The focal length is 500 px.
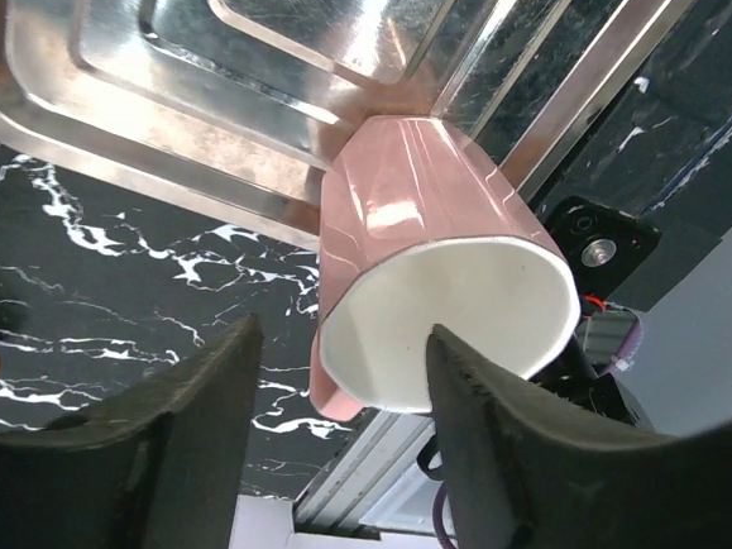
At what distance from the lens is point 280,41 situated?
0.656ft

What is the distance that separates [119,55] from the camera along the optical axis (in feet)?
0.64

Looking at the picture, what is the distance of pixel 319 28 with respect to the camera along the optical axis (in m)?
0.20

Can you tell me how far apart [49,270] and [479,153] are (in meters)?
0.23

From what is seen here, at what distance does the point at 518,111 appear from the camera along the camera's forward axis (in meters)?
0.23

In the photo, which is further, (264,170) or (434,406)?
(264,170)

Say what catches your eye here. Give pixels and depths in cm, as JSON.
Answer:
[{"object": "pink cup", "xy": [433, 233], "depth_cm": 13.8}]

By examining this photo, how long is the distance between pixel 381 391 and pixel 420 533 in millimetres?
438

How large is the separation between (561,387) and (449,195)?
15.4 cm

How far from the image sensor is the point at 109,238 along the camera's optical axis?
0.25m

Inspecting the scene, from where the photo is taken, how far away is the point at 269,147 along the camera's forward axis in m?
0.23

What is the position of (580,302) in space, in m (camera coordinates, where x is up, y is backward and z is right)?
(-0.018, -0.326, 0.139)

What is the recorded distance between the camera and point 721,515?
0.04 m

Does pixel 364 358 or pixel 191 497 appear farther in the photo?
pixel 364 358

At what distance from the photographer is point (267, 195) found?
0.801 ft

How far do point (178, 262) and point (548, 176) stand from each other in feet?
0.65

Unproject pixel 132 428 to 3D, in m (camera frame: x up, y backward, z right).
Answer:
(-0.021, -0.067, -0.032)

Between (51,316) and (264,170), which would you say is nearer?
(264,170)
